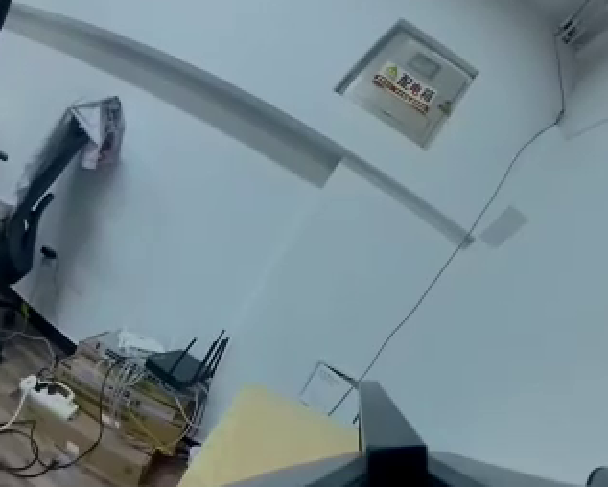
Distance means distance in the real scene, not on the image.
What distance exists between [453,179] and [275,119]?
796 mm

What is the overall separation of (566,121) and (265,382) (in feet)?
5.98

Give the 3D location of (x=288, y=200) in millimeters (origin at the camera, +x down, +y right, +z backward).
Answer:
(-182, -66, -1266)

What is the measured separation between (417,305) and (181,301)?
3.257 ft

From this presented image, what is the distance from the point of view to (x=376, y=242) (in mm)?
1137

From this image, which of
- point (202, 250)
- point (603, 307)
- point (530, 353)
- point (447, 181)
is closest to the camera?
point (603, 307)

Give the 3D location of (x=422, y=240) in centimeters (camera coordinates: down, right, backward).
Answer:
(-2.3, 48.0, -112.6)

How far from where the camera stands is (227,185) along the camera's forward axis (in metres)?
1.29

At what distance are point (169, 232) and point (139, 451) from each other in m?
0.86

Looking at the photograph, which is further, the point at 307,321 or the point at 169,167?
the point at 169,167

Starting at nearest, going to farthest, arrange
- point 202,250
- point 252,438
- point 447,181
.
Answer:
point 252,438, point 447,181, point 202,250

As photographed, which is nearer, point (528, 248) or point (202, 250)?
point (528, 248)

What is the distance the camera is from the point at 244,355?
112.7 centimetres

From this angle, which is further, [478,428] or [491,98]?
[491,98]

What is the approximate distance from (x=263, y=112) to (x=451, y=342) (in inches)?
48.82

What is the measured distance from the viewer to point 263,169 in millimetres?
1293

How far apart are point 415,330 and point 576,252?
0.69 meters

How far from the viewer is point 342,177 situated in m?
1.18

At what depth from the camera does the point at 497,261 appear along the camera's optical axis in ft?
3.20

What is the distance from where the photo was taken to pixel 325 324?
1.12 meters

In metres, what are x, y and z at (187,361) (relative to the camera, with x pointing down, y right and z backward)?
(0.424, -0.461, -1.055)

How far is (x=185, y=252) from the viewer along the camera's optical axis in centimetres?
126.1

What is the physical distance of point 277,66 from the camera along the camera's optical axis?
1.21 m
